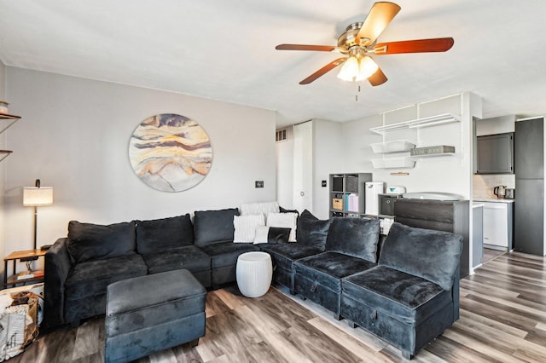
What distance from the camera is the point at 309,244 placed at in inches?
134

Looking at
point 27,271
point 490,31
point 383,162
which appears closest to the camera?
point 490,31

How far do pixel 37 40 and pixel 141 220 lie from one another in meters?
2.15

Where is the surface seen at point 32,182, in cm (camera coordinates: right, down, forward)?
(-267, 1, 290)

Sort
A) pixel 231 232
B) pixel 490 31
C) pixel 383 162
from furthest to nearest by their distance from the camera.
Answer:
pixel 383 162 → pixel 231 232 → pixel 490 31

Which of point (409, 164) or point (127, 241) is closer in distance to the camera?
point (127, 241)

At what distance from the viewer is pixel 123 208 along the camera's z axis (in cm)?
340

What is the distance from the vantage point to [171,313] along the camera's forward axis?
79.0 inches

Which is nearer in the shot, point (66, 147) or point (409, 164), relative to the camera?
point (66, 147)

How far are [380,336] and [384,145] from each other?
3230 mm

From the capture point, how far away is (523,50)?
2.47 metres

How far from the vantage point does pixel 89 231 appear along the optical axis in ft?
9.53

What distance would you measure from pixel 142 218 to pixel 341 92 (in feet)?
10.7

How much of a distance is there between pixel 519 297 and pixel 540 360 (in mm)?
1299

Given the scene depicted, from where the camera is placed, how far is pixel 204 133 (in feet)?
13.0

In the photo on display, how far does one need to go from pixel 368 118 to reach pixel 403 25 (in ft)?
10.6

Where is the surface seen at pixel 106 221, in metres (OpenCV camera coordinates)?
(-2.09, 0.50, 3.29)

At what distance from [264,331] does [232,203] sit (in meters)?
2.25

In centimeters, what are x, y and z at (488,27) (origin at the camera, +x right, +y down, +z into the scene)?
(173, -124, 210)

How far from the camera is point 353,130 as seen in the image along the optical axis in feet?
18.0

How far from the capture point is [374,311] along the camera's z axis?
2131 mm

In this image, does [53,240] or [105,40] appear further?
[53,240]

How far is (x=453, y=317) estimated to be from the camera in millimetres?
2316
